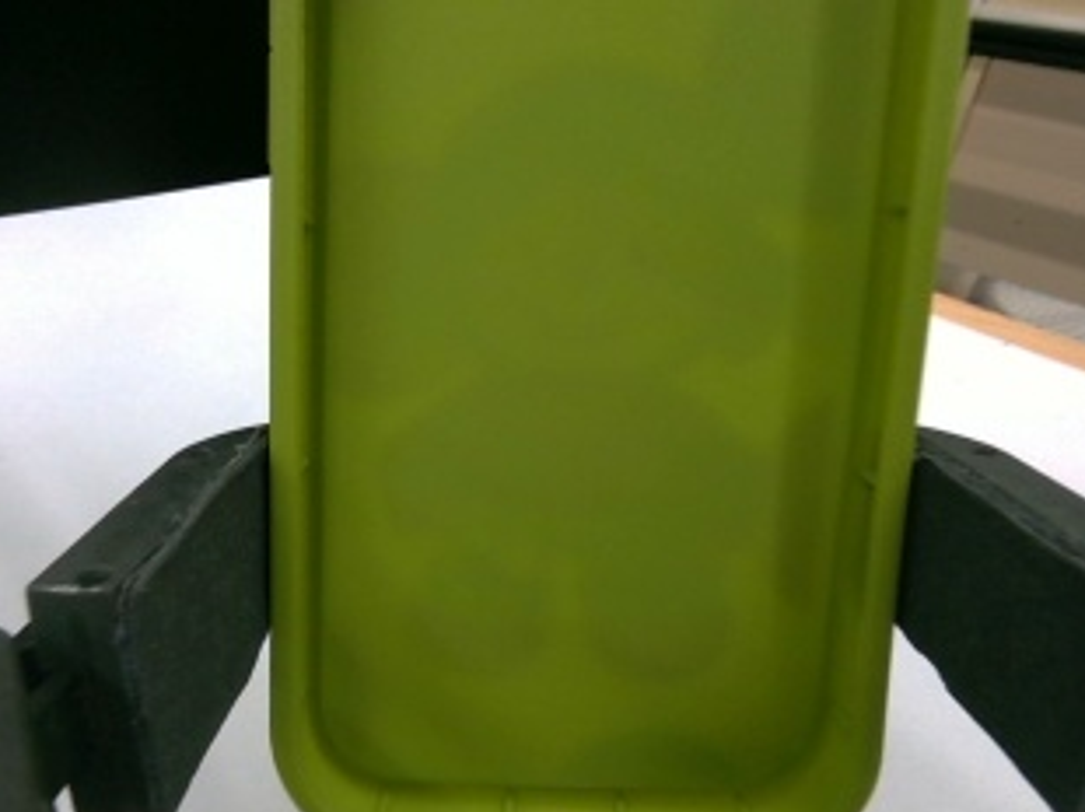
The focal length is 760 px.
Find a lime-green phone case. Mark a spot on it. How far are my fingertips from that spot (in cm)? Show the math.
Where the fingertips would meet: pixel (572, 463), depth ≈ 11.2 cm
Lime-green phone case: pixel (610, 187), depth ≈ 9.8 cm
Ahead = object depth − fingertip depth = 9.8 − 11.2 = -1.4 cm
Right of the fingertips ≈ 0.4 cm
Down from the fingertips ≈ -3.7 cm
Total distance = √(ahead² + right² + down²) = √((-1.4)² + 0.4² + (-3.7)²) = 4.0 cm
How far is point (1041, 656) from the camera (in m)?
0.07
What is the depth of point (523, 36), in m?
0.10
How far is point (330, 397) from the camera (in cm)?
9.1
